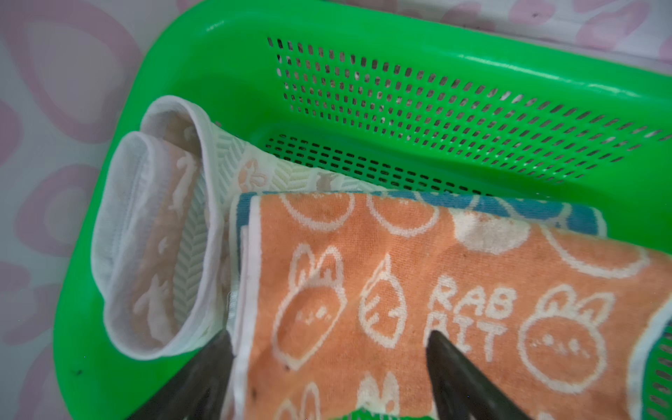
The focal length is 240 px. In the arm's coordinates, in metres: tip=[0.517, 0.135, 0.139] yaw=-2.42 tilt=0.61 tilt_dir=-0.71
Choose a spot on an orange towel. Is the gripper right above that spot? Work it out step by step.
Orange towel: at (400, 254)
Where the gripper would land: (334, 303)
Error right in the image ~ 0.046 m
Error up in the image ~ 0.030 m
Image right, in the arm's axes = (cos(yaw), sin(yaw)) = (cos(-2.42), sin(-2.42)) = (-0.751, -0.661)
Image up, in the arm's axes = (-sin(yaw), cos(yaw)) = (0.661, -0.751)
Move = error right * image right + error up * image up = 0.046 * (-0.751, -0.661) + 0.030 * (0.661, -0.751) = (-0.015, -0.053) m
Target = tip + move = (0.517, 0.135) + (-0.015, -0.053) = (0.502, 0.082) m
Distance to move = sqrt((-0.015)**2 + (-0.053)**2) = 0.055 m
Lined up (within 0.02 m)? 0.055 >= 0.02, so no
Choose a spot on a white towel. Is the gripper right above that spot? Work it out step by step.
White towel: at (160, 236)
Where the gripper would land: (334, 303)
Error right in the image ~ -0.100 m
Error up in the image ~ 0.042 m
Image right, in the arm's axes = (cos(yaw), sin(yaw)) = (cos(-2.42), sin(-2.42)) = (-0.751, -0.661)
Image up, in the arm's axes = (-sin(yaw), cos(yaw)) = (0.661, -0.751)
Move = error right * image right + error up * image up = -0.100 * (-0.751, -0.661) + 0.042 * (0.661, -0.751) = (0.103, 0.035) m
Target = tip + move = (0.517, 0.135) + (0.103, 0.035) = (0.620, 0.170) m
Distance to move = sqrt(0.103**2 + 0.035**2) = 0.109 m
Lined up (within 0.02 m)? 0.109 >= 0.02, so no
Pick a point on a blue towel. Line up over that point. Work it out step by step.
Blue towel: at (567, 214)
Where the gripper would land: (334, 303)
Error right in the image ~ 0.162 m
Error up in the image ~ 0.054 m
Image right, in the arm's axes = (cos(yaw), sin(yaw)) = (cos(-2.42), sin(-2.42)) = (-0.751, -0.661)
Image up, in the arm's axes = (-sin(yaw), cos(yaw)) = (0.661, -0.751)
Move = error right * image right + error up * image up = 0.162 * (-0.751, -0.661) + 0.054 * (0.661, -0.751) = (-0.086, -0.148) m
Target = tip + move = (0.517, 0.135) + (-0.086, -0.148) = (0.431, -0.013) m
Distance to move = sqrt((-0.086)**2 + (-0.148)**2) = 0.171 m
Lined up before moving (within 0.02 m)? 0.171 >= 0.02, so no
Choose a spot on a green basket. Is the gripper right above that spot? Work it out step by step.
Green basket: at (436, 54)
Where the gripper would land: (334, 303)
Error right in the image ~ 0.062 m
Error up in the image ~ 0.136 m
Image right, in the arm's axes = (cos(yaw), sin(yaw)) = (cos(-2.42), sin(-2.42)) = (-0.751, -0.661)
Image up, in the arm's axes = (-sin(yaw), cos(yaw)) = (0.661, -0.751)
Move = error right * image right + error up * image up = 0.062 * (-0.751, -0.661) + 0.136 * (0.661, -0.751) = (0.043, -0.143) m
Target = tip + move = (0.517, 0.135) + (0.043, -0.143) = (0.560, -0.008) m
Distance to move = sqrt(0.043**2 + (-0.143)**2) = 0.149 m
Lined up (within 0.02 m)? 0.149 >= 0.02, so no
